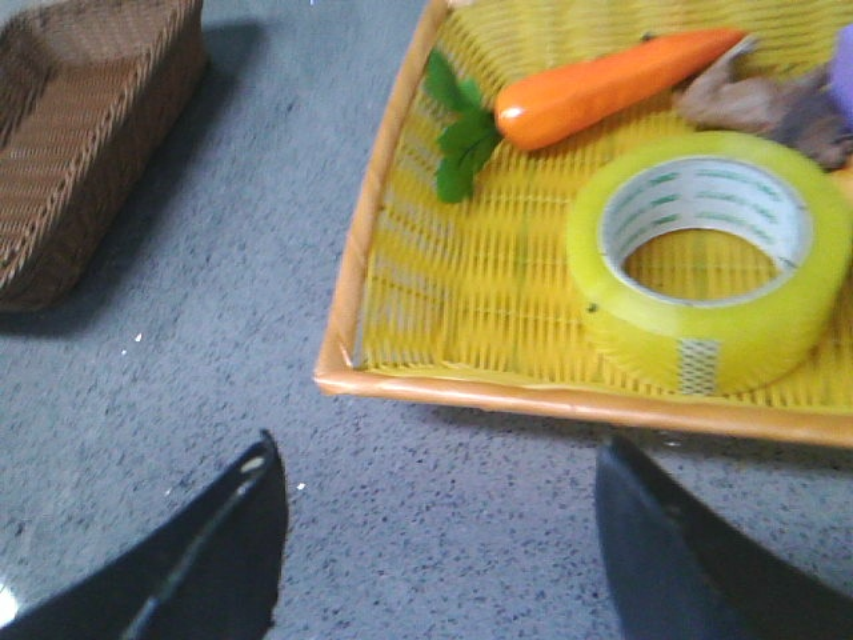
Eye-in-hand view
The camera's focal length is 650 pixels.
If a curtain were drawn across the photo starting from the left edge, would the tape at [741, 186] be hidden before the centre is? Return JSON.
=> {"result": "no"}
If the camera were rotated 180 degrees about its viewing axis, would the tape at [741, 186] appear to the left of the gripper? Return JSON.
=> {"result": "yes"}
